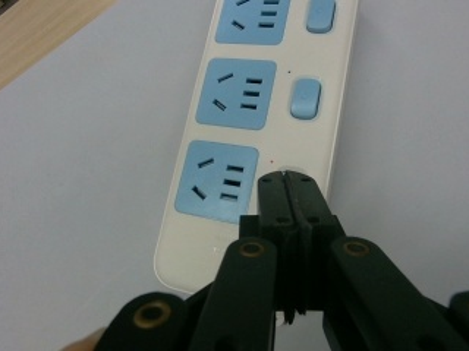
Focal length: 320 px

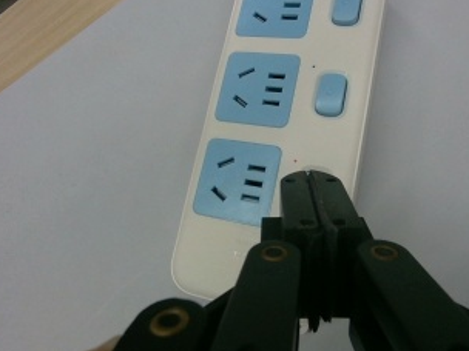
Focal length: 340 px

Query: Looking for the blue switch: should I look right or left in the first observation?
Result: right
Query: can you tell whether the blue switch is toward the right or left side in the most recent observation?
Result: right
